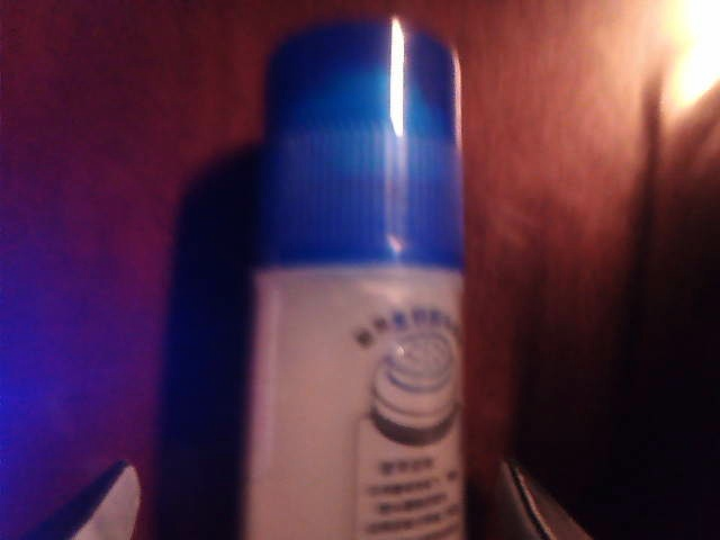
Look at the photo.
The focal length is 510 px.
Question: Is the liquid glue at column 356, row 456 positioned less than 0.04 metres from the arm's fingertips? Return a boolean.
Answer: true

Question: Robot self-check: advance 0.03 metres in gripper direction; still short of the blue cap? Return a boolean.
Answer: false

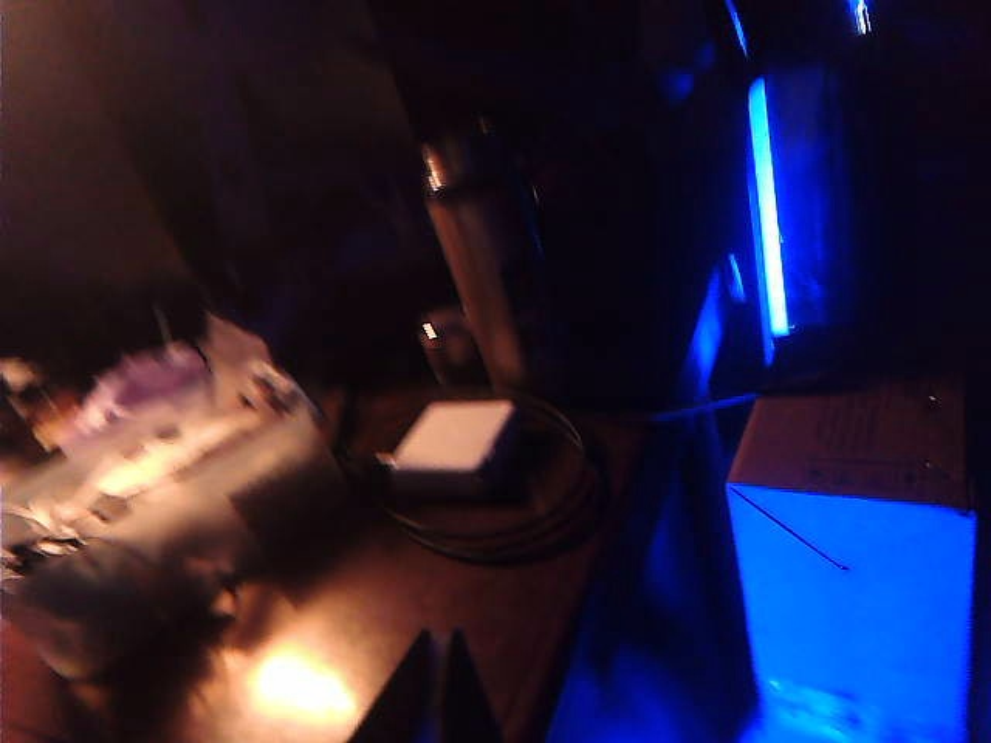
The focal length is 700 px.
Question: Is the white power adapter positioned less than 0.3 metres from the arm's fingertips? Return a boolean.
Answer: false

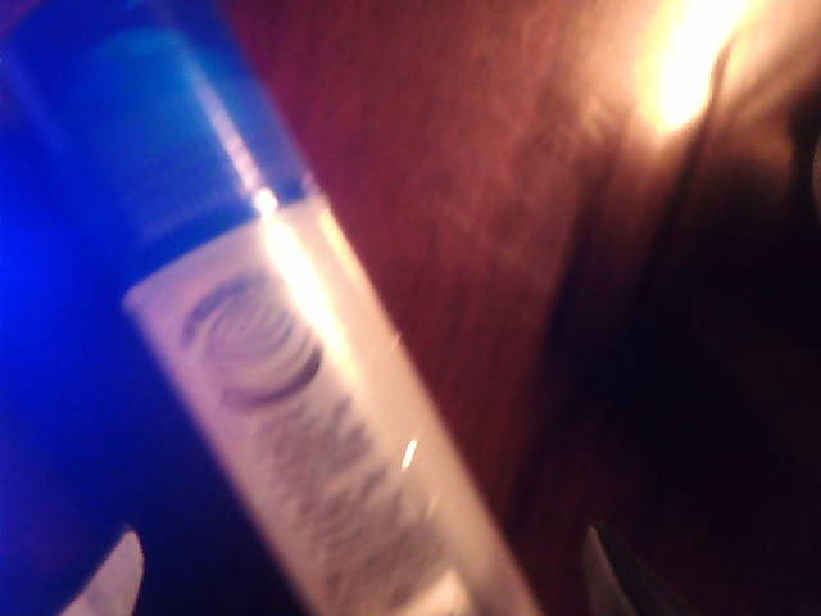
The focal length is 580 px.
Question: Is the blue cap positioned less than 0.11 metres from the arm's fingertips? Return a boolean.
Answer: true

